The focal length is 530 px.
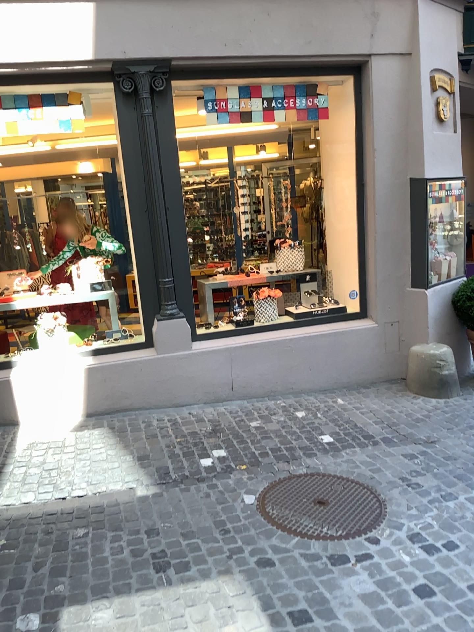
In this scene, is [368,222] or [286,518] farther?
[368,222]

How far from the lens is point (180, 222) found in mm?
4465

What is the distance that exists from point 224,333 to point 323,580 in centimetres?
265

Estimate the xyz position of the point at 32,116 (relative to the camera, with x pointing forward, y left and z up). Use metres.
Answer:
(4.02, 1.57, 1.51)

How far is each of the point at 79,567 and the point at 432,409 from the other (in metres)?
3.00

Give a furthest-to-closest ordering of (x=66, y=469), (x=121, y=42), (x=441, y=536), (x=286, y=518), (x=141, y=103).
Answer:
(x=141, y=103), (x=121, y=42), (x=66, y=469), (x=286, y=518), (x=441, y=536)

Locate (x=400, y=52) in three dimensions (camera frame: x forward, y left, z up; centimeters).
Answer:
(443, -136, 220)

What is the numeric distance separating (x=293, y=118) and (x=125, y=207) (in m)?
1.66

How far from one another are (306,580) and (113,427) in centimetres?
225

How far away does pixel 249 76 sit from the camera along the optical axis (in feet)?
14.2

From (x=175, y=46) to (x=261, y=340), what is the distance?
2449 millimetres

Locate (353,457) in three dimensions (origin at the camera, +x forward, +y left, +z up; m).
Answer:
(3.61, -0.79, -0.97)

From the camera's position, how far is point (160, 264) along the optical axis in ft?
14.6

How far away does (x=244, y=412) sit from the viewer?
4418mm

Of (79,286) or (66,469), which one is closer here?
(66,469)

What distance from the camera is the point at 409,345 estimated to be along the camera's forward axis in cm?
495

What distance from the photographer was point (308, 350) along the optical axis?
15.7 ft

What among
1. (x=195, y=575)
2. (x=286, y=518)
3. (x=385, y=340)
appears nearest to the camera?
(x=195, y=575)

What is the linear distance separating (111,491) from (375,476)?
5.39ft

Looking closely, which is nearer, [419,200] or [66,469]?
[66,469]

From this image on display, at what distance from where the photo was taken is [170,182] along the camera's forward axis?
434cm

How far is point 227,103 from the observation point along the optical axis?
4344 millimetres

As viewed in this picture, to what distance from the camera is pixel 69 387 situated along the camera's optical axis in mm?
4301
